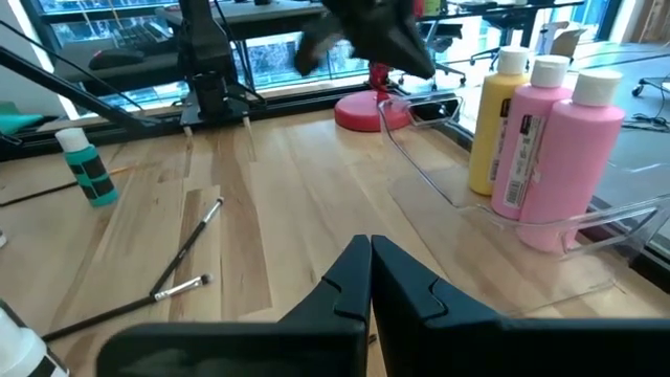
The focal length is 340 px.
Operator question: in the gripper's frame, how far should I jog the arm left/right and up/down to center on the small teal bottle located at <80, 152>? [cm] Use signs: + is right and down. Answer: -32.7, 4.6
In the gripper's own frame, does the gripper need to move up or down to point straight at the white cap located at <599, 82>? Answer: up
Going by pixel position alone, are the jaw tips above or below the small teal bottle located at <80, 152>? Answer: below
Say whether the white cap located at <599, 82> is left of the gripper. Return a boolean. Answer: false
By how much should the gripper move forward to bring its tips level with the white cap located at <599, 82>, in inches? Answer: 6.5
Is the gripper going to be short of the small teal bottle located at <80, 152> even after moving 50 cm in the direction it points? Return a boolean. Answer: false
